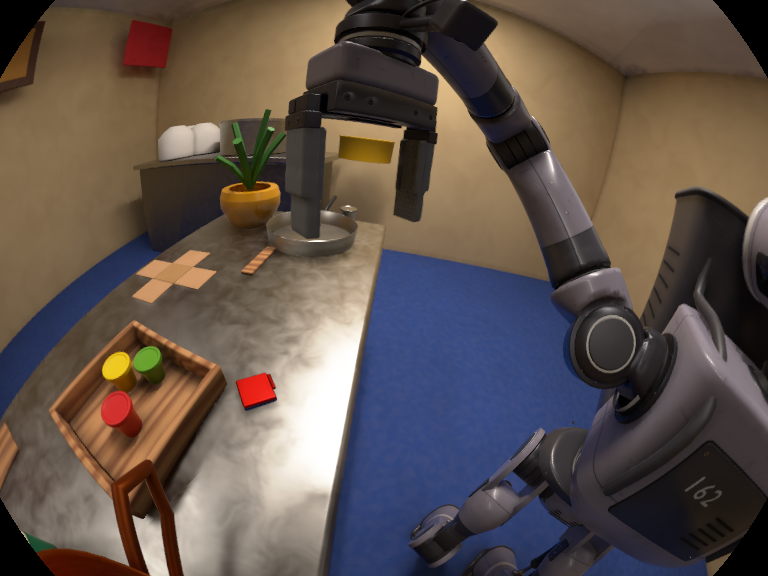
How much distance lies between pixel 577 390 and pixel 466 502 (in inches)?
62.92

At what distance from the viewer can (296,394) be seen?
1.335 ft

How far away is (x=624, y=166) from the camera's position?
1.84 metres

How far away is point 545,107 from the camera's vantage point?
1.92m

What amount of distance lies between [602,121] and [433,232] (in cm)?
254.5

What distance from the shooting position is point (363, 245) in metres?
0.96

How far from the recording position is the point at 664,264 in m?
0.27

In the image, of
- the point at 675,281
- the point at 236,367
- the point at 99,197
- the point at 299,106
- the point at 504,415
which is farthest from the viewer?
the point at 99,197

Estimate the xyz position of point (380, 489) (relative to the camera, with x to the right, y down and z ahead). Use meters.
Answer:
(-0.015, 0.855, 0.892)

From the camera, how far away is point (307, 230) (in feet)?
0.54

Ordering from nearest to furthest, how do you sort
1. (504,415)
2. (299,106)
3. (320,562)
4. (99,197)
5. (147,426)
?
(299,106), (320,562), (147,426), (504,415), (99,197)

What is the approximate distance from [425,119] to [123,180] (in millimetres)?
3853

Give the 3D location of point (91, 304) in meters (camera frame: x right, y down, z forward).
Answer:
(-2.592, 0.146, 1.286)

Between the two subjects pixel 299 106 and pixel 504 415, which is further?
pixel 504 415

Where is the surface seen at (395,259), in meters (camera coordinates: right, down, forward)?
(0.121, -0.299, 2.755)

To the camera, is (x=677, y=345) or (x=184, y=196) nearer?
(x=677, y=345)

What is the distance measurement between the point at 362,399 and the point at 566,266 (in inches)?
49.46

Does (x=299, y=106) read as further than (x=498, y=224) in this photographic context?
No

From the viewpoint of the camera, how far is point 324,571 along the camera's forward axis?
0.18m

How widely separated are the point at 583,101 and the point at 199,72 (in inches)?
173.26

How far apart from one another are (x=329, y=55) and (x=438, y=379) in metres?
1.57

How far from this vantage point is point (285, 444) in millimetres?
326

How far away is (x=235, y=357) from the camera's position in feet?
1.45
